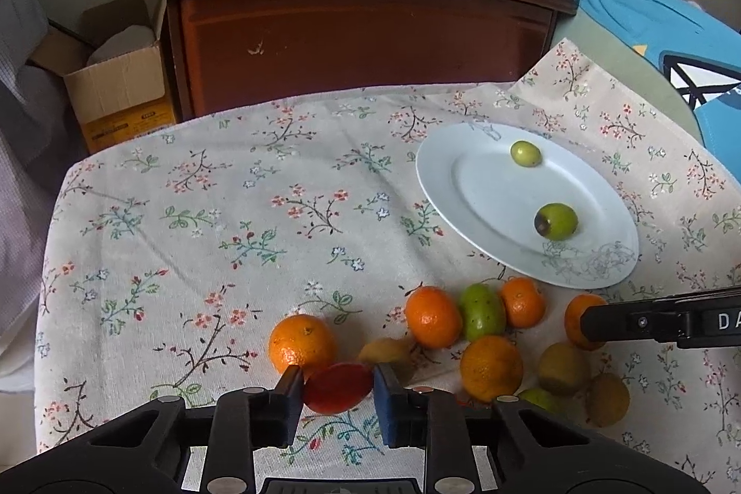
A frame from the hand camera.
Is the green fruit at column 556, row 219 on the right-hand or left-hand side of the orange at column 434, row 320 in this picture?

right

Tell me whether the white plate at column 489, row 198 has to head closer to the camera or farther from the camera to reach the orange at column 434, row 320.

closer

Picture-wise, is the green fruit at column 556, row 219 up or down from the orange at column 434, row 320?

up

